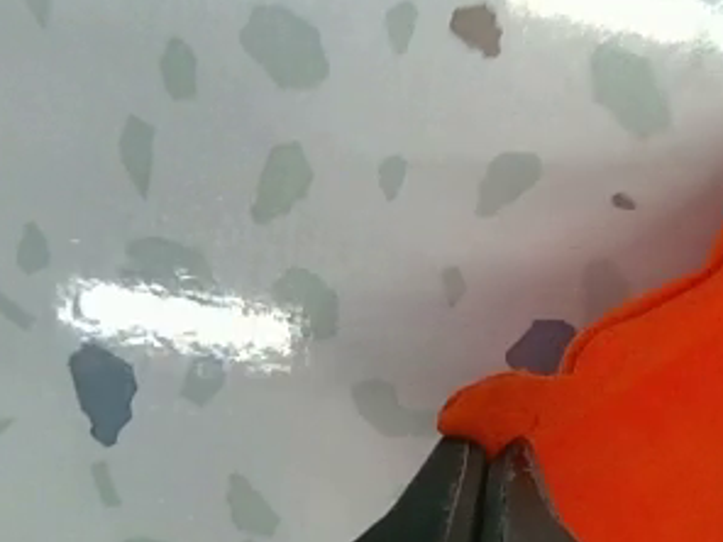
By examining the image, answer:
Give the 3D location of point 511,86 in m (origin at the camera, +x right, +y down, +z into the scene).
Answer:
(0.029, -0.036, 0.183)

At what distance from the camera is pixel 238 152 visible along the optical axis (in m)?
0.190

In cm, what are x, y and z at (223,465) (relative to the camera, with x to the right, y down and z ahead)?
(-2.8, 4.0, 20.5)

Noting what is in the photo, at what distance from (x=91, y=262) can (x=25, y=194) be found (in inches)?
0.68

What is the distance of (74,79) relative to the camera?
0.621 feet

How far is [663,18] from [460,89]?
41mm

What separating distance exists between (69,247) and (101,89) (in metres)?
0.031

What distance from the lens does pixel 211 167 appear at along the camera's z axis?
191 millimetres

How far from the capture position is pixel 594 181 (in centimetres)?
18.5

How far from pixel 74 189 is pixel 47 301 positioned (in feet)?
0.076

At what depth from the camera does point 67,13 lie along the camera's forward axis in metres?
0.187

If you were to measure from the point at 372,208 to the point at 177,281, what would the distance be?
0.135ft

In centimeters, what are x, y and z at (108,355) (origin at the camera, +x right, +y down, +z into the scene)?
(-4.9, 1.7, 20.1)

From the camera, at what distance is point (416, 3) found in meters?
0.181

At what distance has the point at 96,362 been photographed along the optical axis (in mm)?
202

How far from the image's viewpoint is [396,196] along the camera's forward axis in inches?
7.46

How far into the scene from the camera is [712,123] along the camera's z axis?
0.593 ft

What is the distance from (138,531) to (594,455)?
9.7cm

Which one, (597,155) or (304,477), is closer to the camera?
(597,155)

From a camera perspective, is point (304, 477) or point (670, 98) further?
point (304, 477)
